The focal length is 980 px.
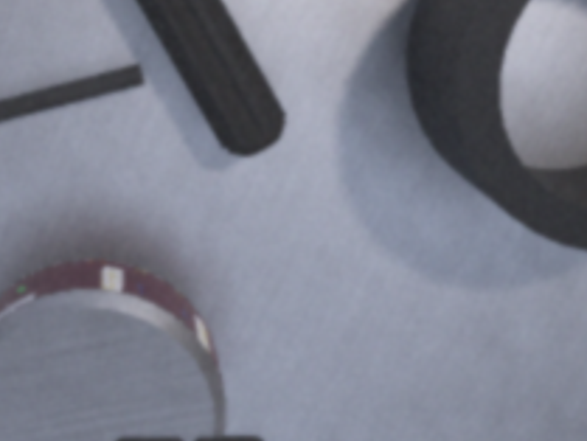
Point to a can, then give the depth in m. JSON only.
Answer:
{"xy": [82, 386], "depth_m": 0.291}

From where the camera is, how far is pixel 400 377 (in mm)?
347

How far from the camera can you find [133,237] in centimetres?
31.6

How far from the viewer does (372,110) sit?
316mm

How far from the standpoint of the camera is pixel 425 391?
13.77 inches
